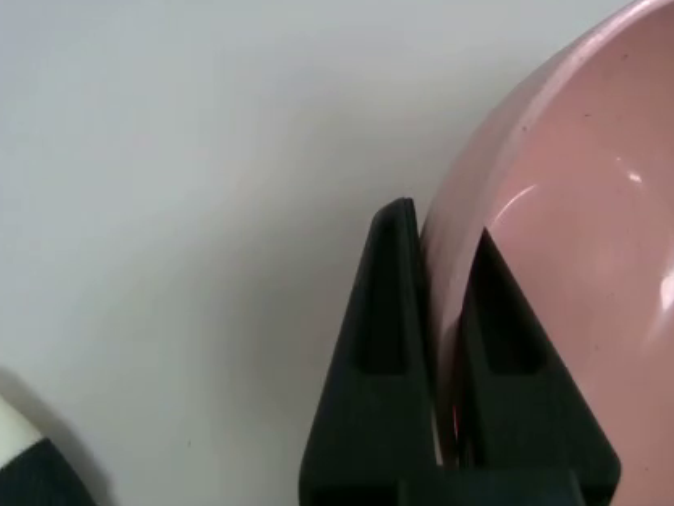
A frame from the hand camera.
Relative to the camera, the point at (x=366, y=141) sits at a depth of 23.0 centimeters.
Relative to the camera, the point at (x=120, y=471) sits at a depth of 18.3 centimeters.
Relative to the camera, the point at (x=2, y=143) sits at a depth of 21.0 centimeters.
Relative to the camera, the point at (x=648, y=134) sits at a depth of 14.3 centimeters.
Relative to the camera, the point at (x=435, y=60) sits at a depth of 23.7 centimeters.
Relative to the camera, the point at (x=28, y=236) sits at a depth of 20.1 centimeters.
